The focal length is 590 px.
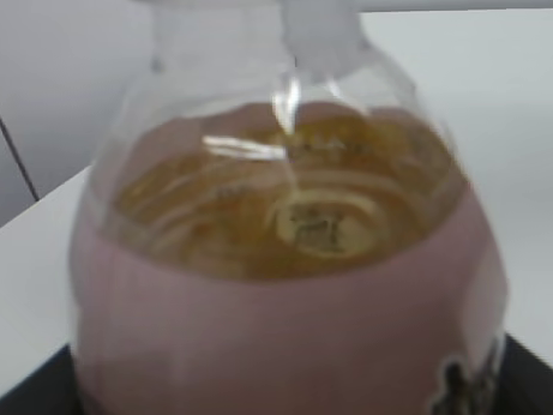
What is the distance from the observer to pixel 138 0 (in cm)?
54.1

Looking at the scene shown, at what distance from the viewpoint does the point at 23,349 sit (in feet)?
1.05

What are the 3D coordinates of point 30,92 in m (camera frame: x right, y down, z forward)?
(-0.210, -0.098, 0.501)

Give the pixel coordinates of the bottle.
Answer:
(288, 290)

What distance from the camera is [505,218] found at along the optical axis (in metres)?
0.32

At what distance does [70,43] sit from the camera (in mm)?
511

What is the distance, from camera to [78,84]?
1.734 ft

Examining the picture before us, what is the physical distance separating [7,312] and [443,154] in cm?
27.9

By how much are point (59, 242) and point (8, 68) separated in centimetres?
18.0

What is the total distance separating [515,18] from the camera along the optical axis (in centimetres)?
54.2

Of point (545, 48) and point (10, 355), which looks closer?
point (10, 355)

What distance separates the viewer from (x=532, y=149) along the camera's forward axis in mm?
365

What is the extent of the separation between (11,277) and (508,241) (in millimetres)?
293

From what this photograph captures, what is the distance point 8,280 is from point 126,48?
26.4 centimetres

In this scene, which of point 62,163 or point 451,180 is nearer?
point 451,180

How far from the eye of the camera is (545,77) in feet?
1.43

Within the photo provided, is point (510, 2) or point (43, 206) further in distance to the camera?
point (510, 2)

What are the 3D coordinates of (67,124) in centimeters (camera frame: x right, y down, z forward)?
(-18.9, -7.6, 53.3)
